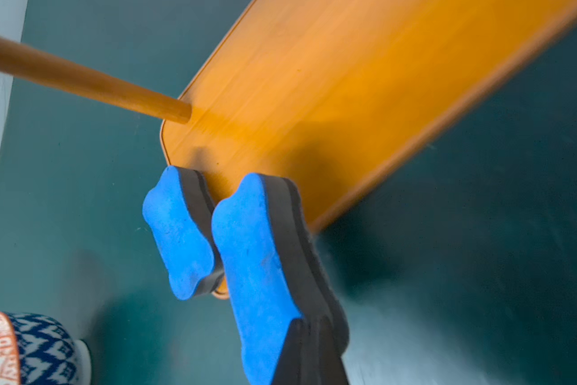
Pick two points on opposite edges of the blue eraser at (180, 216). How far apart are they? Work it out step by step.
Physical size: about 7.4 cm
Endpoints: (163, 171), (209, 291)
Apparent size = sqrt((209 - 163)^2 + (291 - 171)^2) = 129 px
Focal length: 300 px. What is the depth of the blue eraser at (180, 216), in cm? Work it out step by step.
Depth = focal length * physical size / apparent size = 300 * 7.4 / 129 = 17.2 cm
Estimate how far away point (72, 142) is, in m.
0.345
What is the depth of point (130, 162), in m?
0.270
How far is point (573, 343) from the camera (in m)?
0.101
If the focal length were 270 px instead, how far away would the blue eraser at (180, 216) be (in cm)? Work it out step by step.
Depth = focal length * physical size / apparent size = 270 * 7.4 / 129 = 15.5 cm
